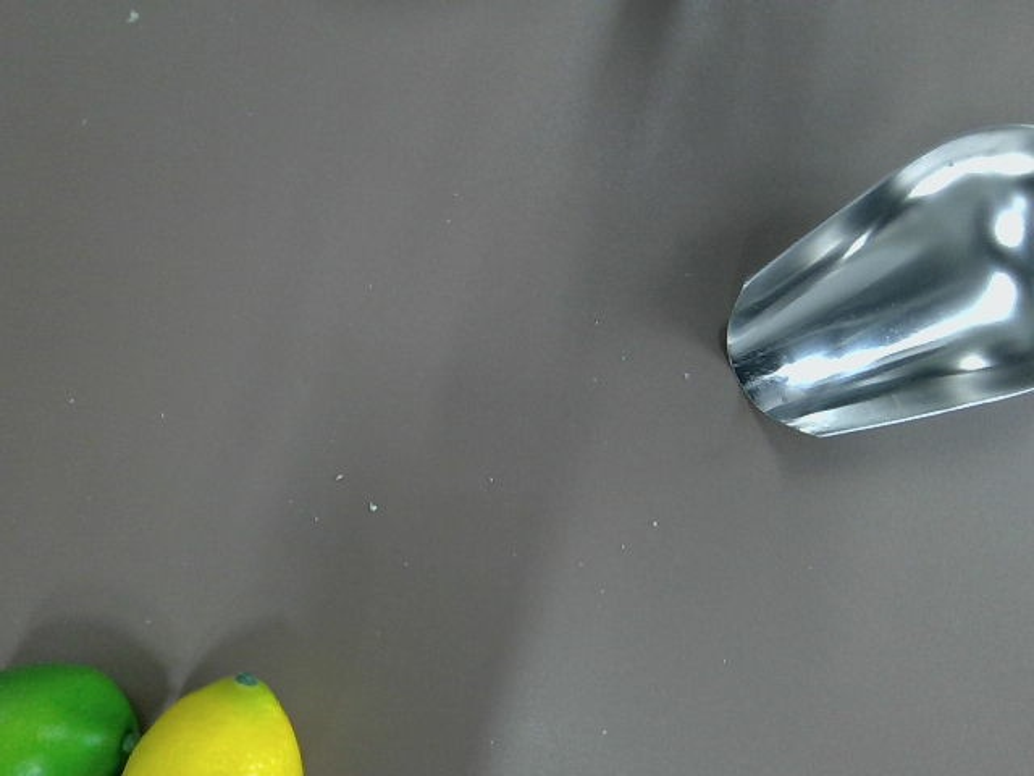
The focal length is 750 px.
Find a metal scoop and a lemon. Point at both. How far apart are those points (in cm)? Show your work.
Metal scoop: at (889, 319), depth ≈ 30.0 cm
Lemon: at (228, 728), depth ≈ 27.7 cm
Difference in the image plane ≈ 29.9 cm
Depth difference = 30.0 - 27.7 = 2.3 cm
Total distance = √(difference in the image plane² + depth difference²) = √(29.9² + 2.3²) = 30.0 cm
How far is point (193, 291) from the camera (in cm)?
32.9
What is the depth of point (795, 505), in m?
0.311
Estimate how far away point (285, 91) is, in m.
0.333
